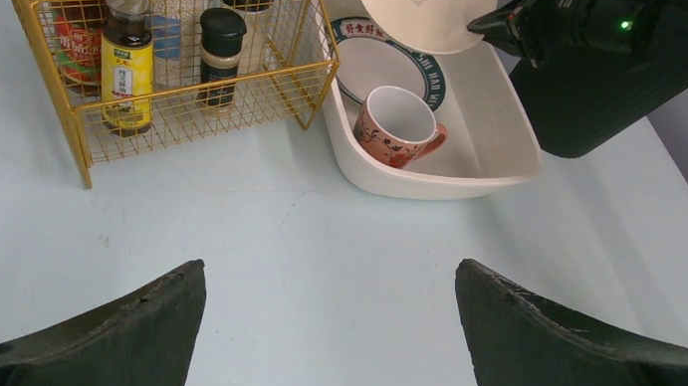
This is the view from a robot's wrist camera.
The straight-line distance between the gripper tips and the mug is 0.308 m.
